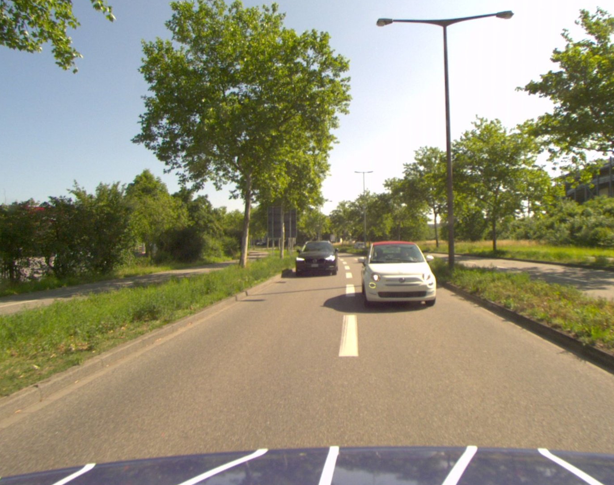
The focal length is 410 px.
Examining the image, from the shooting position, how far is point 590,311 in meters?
7.13

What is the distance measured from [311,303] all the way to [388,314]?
2.81 metres

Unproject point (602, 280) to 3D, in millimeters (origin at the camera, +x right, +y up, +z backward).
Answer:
(10589, -1355, -13822)

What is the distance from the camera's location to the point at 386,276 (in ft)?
32.6

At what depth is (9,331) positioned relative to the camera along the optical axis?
7340 mm

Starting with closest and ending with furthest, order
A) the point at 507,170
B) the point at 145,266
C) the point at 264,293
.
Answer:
1. the point at 264,293
2. the point at 145,266
3. the point at 507,170

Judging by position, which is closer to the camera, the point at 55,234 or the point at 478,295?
the point at 478,295

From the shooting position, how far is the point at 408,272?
392 inches

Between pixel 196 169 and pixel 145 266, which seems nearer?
pixel 196 169

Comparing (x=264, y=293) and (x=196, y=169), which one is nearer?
(x=264, y=293)

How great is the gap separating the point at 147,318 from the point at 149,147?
14.2 meters

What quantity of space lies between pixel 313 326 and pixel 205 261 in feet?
87.8

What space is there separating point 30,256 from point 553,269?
2234cm

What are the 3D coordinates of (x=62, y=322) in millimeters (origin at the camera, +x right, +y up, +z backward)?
(-4530, -1503, -7965)

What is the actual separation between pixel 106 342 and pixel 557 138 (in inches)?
948

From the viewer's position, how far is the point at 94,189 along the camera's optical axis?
851 inches

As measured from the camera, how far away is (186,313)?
8.99 meters

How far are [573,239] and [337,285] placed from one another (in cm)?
4108

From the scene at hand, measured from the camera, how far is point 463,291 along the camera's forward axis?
10713 mm

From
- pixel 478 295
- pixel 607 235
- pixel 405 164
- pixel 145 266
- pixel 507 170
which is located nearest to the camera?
pixel 478 295

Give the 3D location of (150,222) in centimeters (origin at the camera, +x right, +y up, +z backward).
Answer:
(-992, 125, -2689)

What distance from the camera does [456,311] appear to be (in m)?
8.87

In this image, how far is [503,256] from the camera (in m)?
28.0
